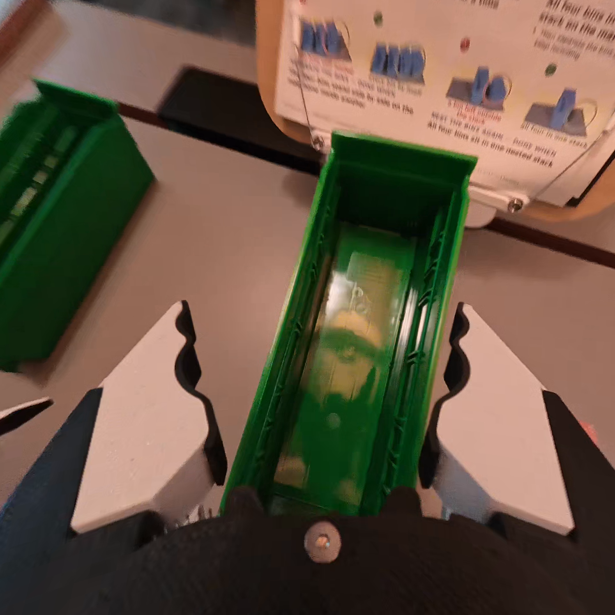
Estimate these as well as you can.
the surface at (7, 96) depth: 0.513 meters.
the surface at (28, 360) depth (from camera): 0.382 meters.
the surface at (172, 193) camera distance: 0.437 meters.
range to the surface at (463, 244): 0.379 meters.
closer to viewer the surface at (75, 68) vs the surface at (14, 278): The surface at (14, 278).
